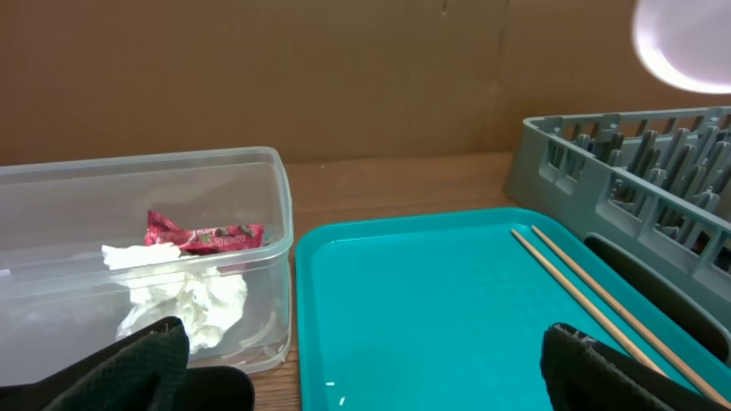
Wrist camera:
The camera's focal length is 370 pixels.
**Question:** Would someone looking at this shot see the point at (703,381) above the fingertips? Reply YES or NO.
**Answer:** NO

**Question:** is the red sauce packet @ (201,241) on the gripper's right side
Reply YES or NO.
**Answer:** NO

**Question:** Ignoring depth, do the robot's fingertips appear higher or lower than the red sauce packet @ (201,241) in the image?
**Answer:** lower

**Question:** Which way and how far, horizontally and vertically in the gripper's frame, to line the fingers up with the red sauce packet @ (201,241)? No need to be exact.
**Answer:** 15 cm left; 11 cm down

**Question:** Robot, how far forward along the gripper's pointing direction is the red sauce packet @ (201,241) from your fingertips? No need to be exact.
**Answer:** 22 cm

